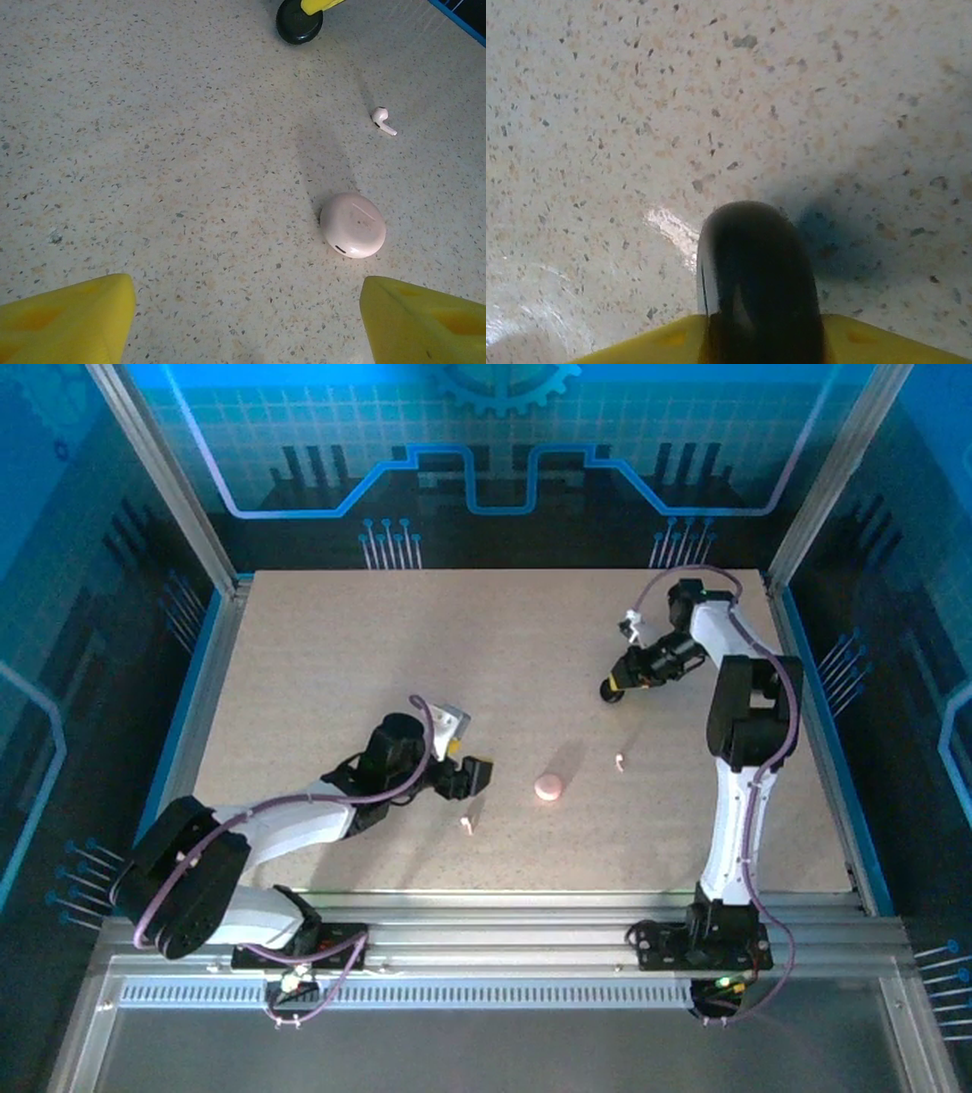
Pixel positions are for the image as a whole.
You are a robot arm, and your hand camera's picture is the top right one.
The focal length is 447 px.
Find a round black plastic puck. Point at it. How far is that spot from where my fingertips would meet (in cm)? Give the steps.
Where the fingertips would meet: pixel (765, 337), depth ≈ 9.3 cm
Round black plastic puck: pixel (759, 315), depth ≈ 8.1 cm
Ahead = object depth - fingertip depth = 8.1 - 9.3 = -1.2 cm
Right of the fingertips ≈ -0.1 cm
Down from the fingertips ≈ -0.8 cm
Total distance = sqrt(ahead^2 + right^2 + down^2) = sqrt((-1.2)^2 + (-0.1)^2 + (-0.8)^2) = 1.4 cm
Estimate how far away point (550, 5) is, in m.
0.156
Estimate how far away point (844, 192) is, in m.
0.111
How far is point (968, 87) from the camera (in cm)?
9.4
